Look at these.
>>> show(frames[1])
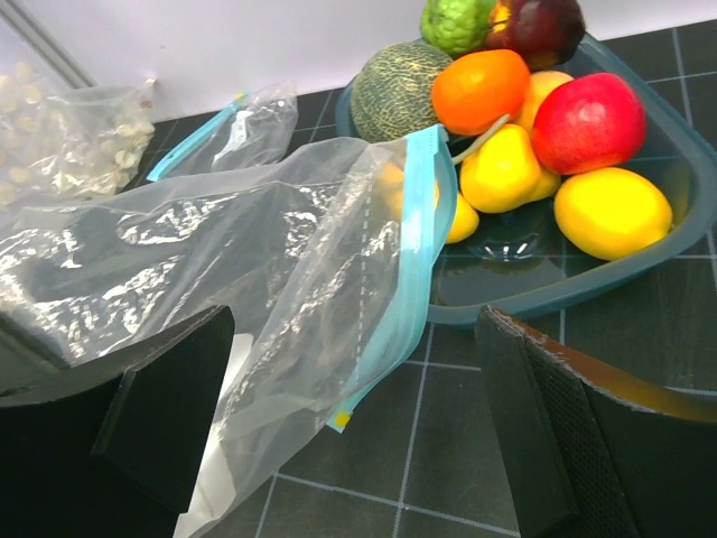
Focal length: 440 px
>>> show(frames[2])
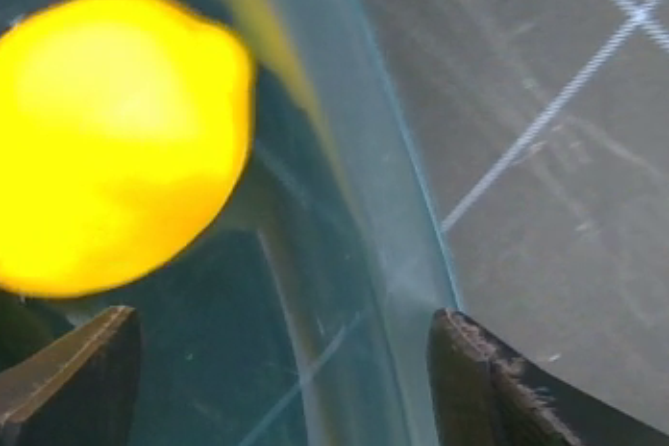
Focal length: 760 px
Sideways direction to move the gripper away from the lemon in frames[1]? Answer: left
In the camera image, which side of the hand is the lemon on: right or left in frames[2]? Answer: left
